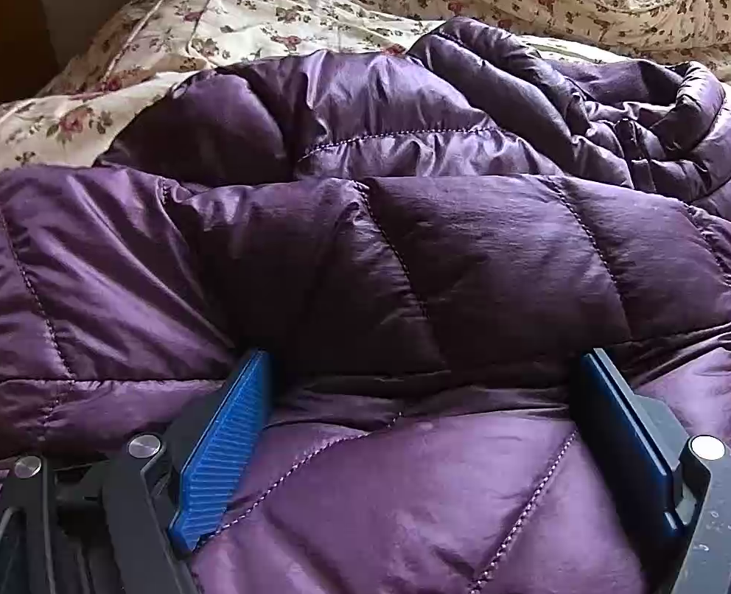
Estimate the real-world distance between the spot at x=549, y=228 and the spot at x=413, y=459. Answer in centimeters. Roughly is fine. roughly 7 cm
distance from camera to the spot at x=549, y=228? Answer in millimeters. roughly 111 mm
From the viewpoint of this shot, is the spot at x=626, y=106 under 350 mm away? yes
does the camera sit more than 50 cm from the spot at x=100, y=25 yes
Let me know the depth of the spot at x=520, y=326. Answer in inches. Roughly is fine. roughly 4 in
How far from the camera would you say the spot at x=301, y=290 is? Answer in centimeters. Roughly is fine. roughly 11 cm
